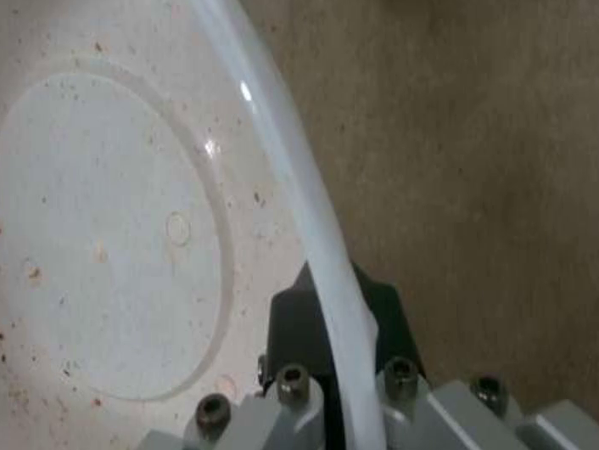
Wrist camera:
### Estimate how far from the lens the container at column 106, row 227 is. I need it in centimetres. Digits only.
15.9

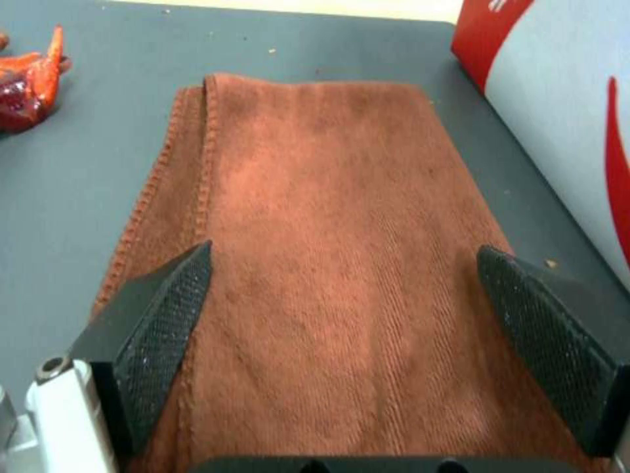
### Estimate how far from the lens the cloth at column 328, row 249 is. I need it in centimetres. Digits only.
13.8

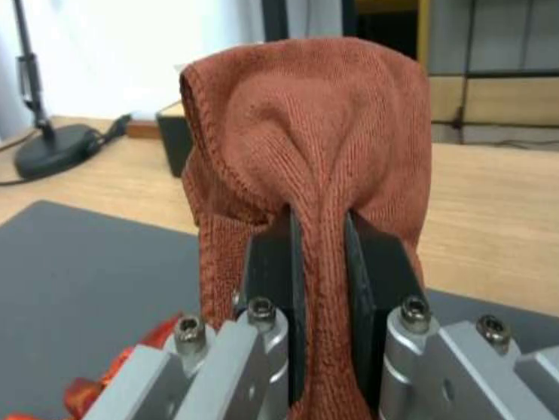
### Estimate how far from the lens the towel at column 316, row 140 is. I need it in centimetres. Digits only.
13.7

